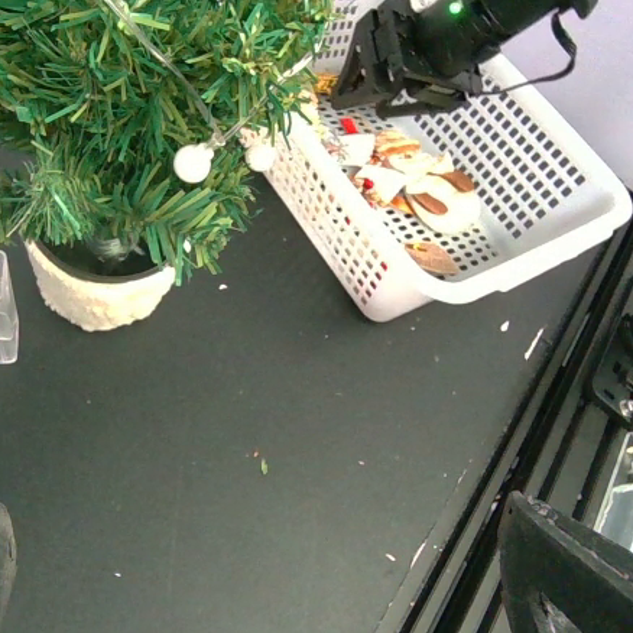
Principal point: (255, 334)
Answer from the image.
In inches, what is the displacement from the camera's optical center to the white ball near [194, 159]? Use the axes x right, y down, z forward.
[-1.0, -2.8, 9.2]
